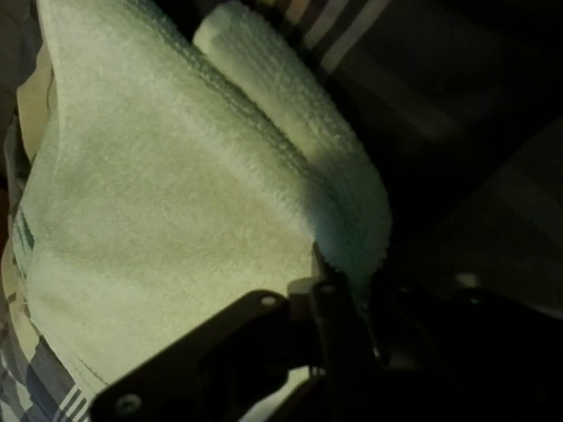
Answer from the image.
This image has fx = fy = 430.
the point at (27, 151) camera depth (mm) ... 368
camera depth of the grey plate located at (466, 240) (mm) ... Can't see any grey plate
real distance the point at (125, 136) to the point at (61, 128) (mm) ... 49
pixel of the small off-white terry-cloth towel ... (149, 176)
